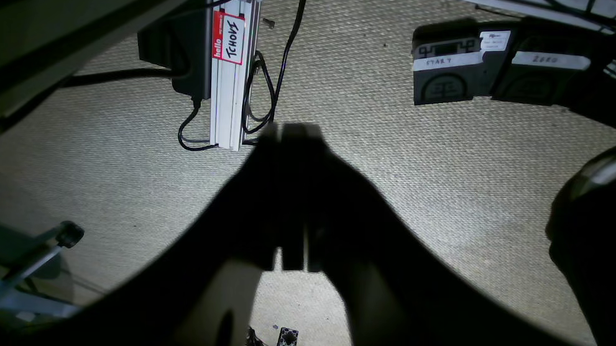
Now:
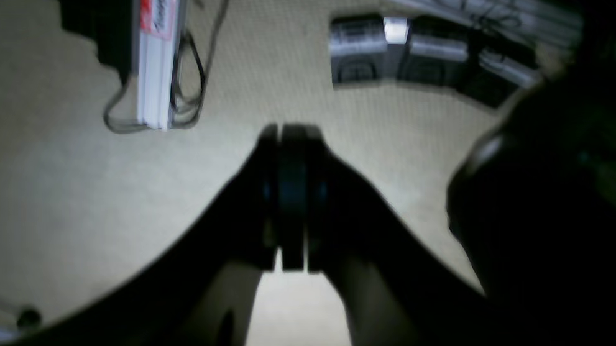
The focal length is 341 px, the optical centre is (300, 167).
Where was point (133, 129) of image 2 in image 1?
[205, 147]
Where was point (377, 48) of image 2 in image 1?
[470, 59]
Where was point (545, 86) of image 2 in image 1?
out of view
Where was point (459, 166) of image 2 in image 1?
[562, 188]
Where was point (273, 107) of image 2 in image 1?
[346, 124]
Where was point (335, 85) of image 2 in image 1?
[416, 101]
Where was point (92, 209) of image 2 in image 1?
[169, 217]
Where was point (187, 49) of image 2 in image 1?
[258, 71]
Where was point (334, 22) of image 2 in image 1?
[419, 33]
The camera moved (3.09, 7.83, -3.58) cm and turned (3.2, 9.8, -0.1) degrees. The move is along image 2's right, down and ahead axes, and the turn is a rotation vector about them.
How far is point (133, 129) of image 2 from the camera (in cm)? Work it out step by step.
Match in image 1: (205, 147)
Lens distortion: small
Corrected for the turn = (205, 147) rotated by (-3.2, -9.8, 0.1) degrees = (139, 165)
Shift in y = 165 - 129 = 36 px
Pixels from centre = 165 - 167 = -2 px
Depth = (focal length * move down - pixels from centre * move ahead) / shift = (341 * 7.83 - (-2) * (-3.58)) / 36 = (2670.03 - 7.16) / 36 = 2662.87 / 36 = 74.0 cm
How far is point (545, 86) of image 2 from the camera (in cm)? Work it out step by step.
Match in image 1: out of view, so can't triangulate
Depth by eye ~ 63.0 cm
